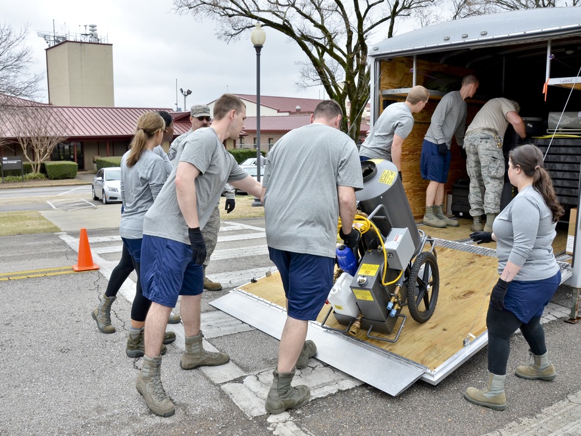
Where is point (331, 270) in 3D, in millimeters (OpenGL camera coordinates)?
(273, -350, -3456)

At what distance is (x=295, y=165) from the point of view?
3369 mm

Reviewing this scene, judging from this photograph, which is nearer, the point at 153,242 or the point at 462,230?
the point at 153,242

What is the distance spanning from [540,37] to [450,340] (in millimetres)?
3062

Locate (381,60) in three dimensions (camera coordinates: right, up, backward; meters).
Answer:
(1.17, 2.03, -6.67)

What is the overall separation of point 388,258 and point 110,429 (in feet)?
7.40

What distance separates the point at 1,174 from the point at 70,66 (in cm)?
2003

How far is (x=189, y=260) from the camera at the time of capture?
3.54 m

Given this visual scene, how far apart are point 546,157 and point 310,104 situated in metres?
60.0

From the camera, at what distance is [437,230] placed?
22.8 feet

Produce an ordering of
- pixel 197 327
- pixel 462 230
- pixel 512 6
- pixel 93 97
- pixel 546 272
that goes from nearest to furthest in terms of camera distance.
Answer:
1. pixel 546 272
2. pixel 197 327
3. pixel 462 230
4. pixel 512 6
5. pixel 93 97

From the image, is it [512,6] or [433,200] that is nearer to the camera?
[433,200]

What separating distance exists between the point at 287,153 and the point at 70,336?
2772 millimetres

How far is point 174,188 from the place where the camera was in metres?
3.44

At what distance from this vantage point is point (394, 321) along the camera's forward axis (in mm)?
4177

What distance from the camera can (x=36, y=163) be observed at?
32.4 metres

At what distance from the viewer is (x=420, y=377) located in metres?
3.66

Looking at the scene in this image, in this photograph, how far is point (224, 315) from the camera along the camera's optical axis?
208 inches

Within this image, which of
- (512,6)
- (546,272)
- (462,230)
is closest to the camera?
(546,272)

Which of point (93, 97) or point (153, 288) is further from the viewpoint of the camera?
point (93, 97)

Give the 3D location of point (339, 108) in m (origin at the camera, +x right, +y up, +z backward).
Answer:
(0.34, 0.76, -3.56)

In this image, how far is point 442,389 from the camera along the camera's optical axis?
371 cm

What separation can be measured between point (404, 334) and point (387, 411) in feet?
3.04
